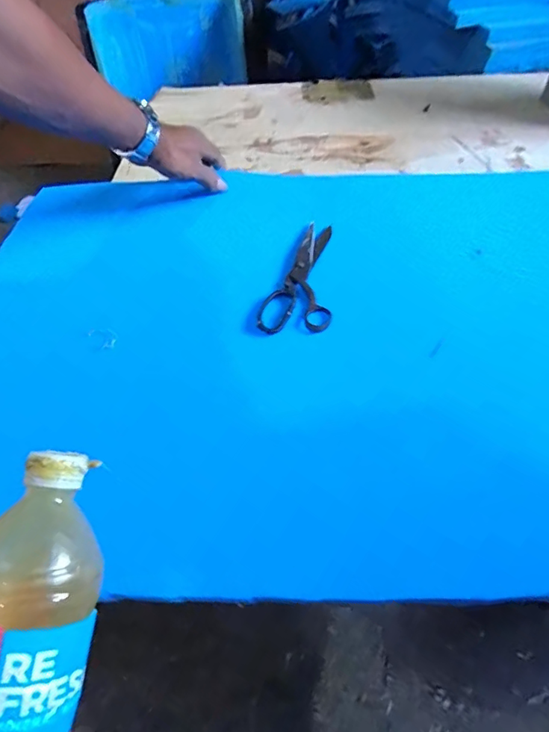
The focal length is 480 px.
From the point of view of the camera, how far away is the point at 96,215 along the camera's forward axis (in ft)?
2.11

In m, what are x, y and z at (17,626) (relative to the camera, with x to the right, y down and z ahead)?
(-0.130, 0.132, 0.242)

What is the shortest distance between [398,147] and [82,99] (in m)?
0.53

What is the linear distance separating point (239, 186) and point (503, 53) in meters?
0.73

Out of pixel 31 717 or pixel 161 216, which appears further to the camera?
pixel 161 216

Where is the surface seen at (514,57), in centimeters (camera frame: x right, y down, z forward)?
(50.2, -64.4, 100.0)

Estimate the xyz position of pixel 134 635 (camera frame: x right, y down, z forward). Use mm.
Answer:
(-231, 445, 790)

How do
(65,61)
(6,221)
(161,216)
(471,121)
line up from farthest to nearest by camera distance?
(6,221) → (471,121) → (161,216) → (65,61)

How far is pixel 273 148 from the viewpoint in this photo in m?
0.79

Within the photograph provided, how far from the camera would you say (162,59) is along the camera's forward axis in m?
1.30

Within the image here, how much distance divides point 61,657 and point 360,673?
64.1 centimetres

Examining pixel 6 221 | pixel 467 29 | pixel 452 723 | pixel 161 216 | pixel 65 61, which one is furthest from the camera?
pixel 6 221

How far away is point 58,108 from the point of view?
1.407ft

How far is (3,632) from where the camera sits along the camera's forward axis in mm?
241

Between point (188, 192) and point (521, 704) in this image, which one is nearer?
point (188, 192)

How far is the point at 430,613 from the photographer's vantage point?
2.606ft

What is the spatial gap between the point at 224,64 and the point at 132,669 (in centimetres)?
141.6

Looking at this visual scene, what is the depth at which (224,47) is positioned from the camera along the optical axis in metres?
1.30

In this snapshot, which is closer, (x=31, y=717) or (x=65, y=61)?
(x=31, y=717)

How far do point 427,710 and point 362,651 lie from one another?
11.6 cm

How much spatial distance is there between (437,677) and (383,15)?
56.52 inches

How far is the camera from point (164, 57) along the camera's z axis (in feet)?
4.26

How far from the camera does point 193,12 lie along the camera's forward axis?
1285mm
